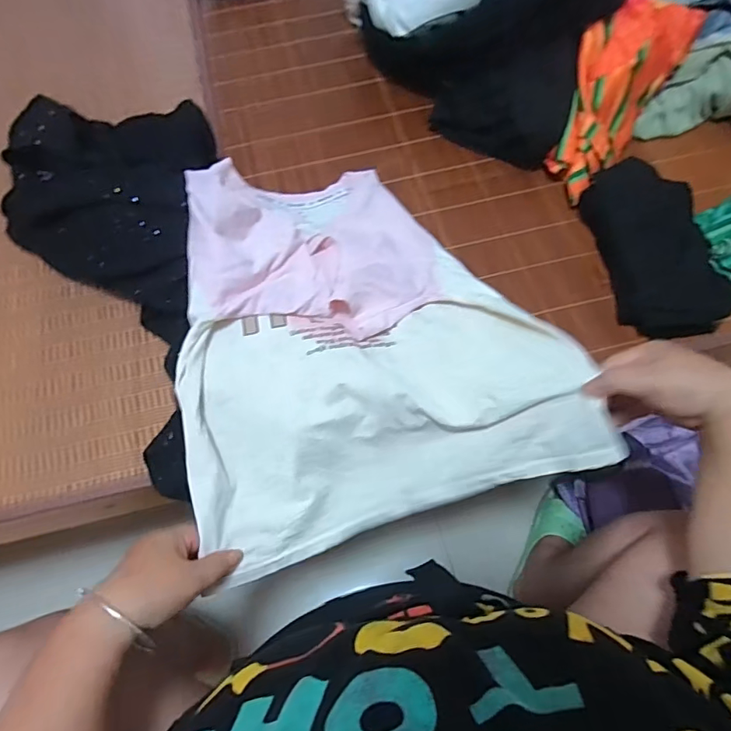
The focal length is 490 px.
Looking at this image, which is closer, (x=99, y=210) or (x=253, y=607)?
(x=99, y=210)

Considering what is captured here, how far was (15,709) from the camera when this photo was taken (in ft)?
0.972

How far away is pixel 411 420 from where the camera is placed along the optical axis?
1.560 feet

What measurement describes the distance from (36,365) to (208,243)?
248 mm

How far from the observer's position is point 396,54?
726 millimetres

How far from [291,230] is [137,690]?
18.29 inches

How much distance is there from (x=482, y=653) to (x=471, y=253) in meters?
0.448

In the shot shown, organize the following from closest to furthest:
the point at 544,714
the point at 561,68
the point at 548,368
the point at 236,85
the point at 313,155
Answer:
the point at 544,714, the point at 548,368, the point at 561,68, the point at 313,155, the point at 236,85

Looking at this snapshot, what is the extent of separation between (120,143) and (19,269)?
20.7cm

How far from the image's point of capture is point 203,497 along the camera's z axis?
43.1 centimetres

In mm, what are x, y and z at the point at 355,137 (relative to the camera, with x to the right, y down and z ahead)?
(-14, -323, 708)

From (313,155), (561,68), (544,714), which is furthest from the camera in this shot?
(313,155)

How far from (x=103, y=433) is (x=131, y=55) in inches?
26.50

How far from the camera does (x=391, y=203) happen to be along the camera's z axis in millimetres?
616

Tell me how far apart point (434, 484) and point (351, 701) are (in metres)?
0.286

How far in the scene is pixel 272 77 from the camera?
2.578 feet

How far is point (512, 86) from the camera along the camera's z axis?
2.083ft

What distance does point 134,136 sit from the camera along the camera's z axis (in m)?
0.629

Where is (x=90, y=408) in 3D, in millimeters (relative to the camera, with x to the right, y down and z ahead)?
(-294, 47, 519)

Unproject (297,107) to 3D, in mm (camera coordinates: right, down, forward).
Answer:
(-101, -383, 745)

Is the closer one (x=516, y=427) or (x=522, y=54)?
(x=516, y=427)

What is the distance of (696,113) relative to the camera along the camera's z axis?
665 millimetres

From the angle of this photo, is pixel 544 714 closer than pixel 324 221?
Yes
